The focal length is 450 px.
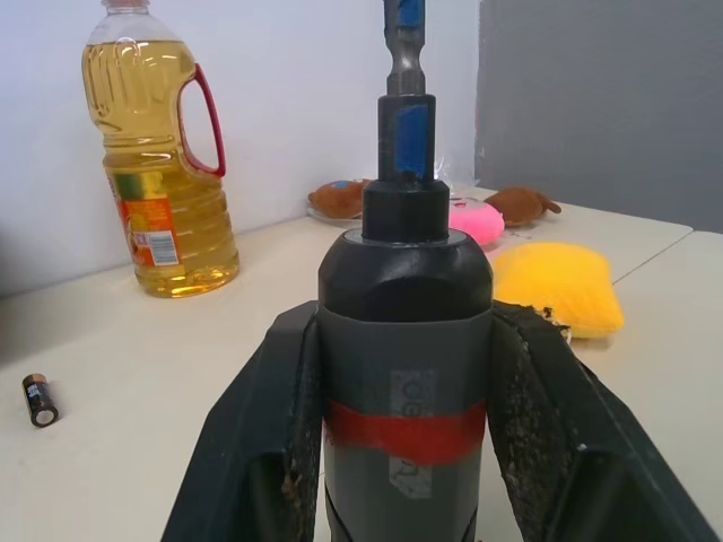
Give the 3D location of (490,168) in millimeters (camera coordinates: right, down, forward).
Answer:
(230, -186, 782)

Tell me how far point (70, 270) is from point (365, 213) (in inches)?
18.73

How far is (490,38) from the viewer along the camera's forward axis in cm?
71.0

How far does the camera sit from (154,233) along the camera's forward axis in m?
0.38

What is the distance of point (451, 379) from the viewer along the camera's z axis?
8.1cm

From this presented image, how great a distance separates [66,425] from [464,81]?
0.72 m

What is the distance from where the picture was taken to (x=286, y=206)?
0.58m

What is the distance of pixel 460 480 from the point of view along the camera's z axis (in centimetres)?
8.9

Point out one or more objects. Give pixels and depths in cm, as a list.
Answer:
- yellow cushion [559, 289]: 29.1 cm
- small battery [37, 400]: 25.9 cm
- electric screwdriver [404, 372]: 7.9 cm

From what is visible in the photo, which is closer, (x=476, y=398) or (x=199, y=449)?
(x=199, y=449)

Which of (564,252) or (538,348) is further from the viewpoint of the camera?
(564,252)

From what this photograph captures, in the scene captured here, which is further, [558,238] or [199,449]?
[558,238]

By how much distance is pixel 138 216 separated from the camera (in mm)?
373

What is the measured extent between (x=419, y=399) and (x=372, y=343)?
0.044 ft

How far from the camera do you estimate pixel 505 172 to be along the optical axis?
764mm

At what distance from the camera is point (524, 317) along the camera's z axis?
83mm

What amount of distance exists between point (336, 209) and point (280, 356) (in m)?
0.49

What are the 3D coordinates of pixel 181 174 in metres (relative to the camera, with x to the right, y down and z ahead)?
(-0.150, -0.084, 0.374)
